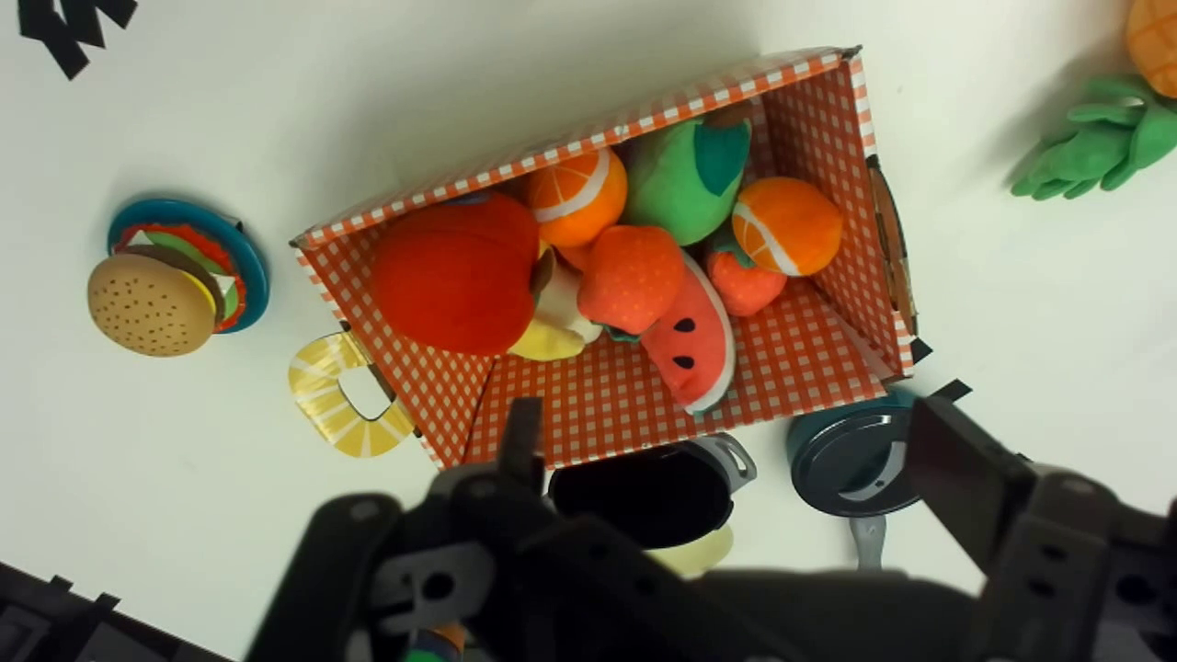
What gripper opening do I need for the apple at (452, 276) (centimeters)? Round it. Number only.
7
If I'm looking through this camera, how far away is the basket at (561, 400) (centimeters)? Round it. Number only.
43
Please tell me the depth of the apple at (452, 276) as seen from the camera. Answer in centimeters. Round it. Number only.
29
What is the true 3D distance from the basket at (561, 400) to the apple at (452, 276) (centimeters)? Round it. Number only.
17
